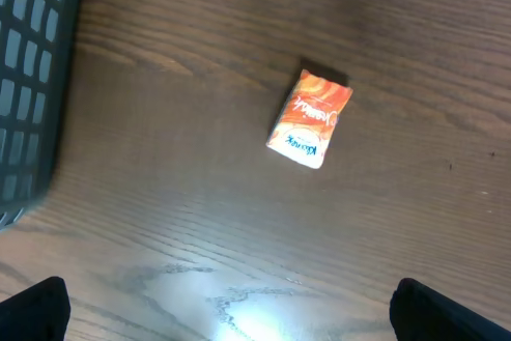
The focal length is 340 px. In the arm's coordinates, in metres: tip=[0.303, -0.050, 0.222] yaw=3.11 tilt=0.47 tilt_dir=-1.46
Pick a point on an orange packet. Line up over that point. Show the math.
Orange packet: at (319, 97)
Where the gripper would land: (244, 214)
Offset right in the picture ≈ 0.064 m
Offset up in the picture ≈ 0.102 m
Picture right, in the arm's axes = (cos(yaw), sin(yaw)) = (cos(3.11), sin(3.11)) = (-1.000, 0.032)
Picture up, in the arm's axes = (-sin(yaw), cos(yaw)) = (-0.032, -1.000)
Move = offset right · picture right + offset up · picture up = 0.064 · (-1.000, 0.032) + 0.102 · (-0.032, -1.000) = (-0.067, -0.100) m
Target = tip + move = (0.303, -0.050) + (-0.067, -0.100) = (0.236, -0.150) m
Length of the move = √((-0.067)² + (-0.100)²) = 0.120 m
Lined up already (within 0.02 m)? 0.120 ≥ 0.02, so no
